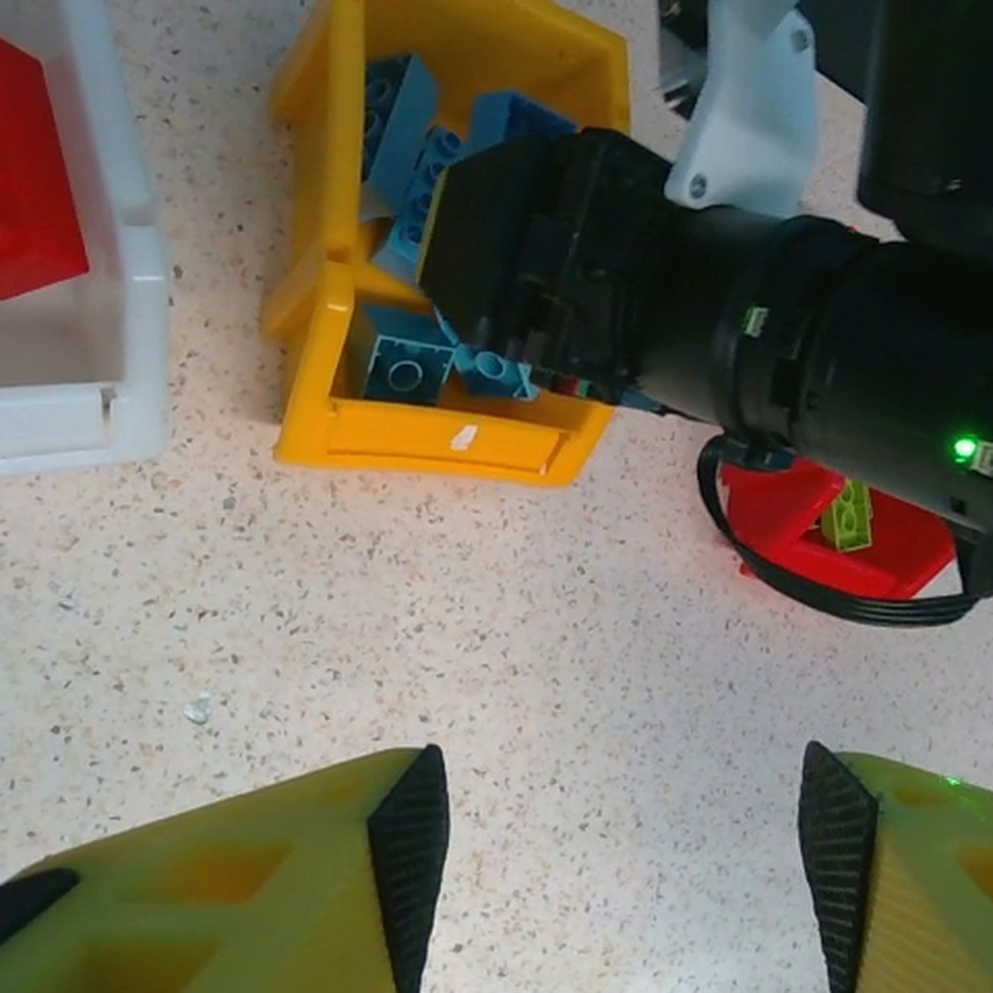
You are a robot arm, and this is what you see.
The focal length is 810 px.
Right or left — which way should the gripper go to back away from the yellow-orange bin at (483, 46)?
Answer:
right
When the red lego brick at (19, 243) is moved to the yellow-orange bin at (483, 46), does it go right or left in the photo?
Answer:
right
what vertical direction in the picture gets the gripper away from the red lego brick at (19, 243), down or up?
Answer:
down
Assuming the red lego brick at (19, 243) stays put, should the yellow-orange bin at (483, 46) be carried down or up in the picture to reach it?
Answer:
down
